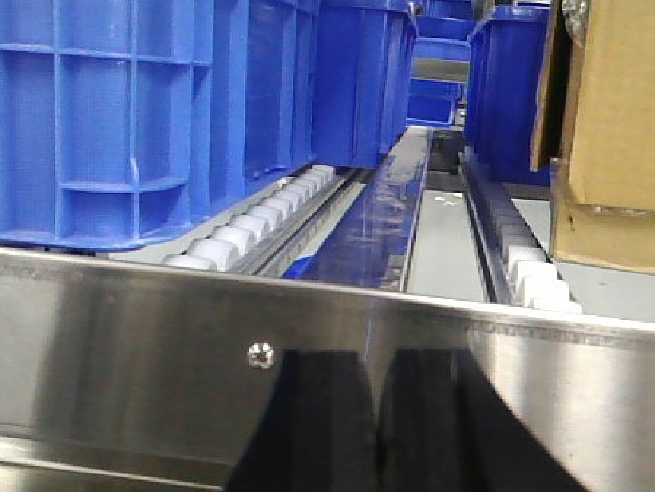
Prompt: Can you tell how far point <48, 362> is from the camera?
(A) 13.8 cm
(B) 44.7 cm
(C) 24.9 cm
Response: C

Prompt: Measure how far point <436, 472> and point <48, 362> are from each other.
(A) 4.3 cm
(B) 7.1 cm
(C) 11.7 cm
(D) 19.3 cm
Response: D

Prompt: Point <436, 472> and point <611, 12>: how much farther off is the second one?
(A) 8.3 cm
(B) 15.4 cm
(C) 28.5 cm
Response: C

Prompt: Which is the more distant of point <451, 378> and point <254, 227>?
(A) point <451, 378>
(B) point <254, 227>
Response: B

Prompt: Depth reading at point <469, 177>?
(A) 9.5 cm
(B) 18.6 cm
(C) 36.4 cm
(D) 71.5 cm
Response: D

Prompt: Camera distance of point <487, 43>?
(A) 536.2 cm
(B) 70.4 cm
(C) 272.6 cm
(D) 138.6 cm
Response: B

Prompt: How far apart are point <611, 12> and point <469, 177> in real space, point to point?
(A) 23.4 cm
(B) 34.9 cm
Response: B

